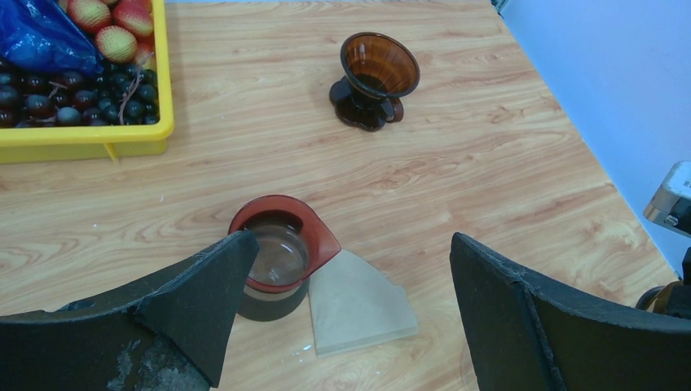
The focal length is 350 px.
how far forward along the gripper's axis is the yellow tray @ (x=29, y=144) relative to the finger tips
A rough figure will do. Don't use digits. one hundred forty-nine millimetres
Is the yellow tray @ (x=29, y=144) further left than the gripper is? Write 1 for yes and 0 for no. 1
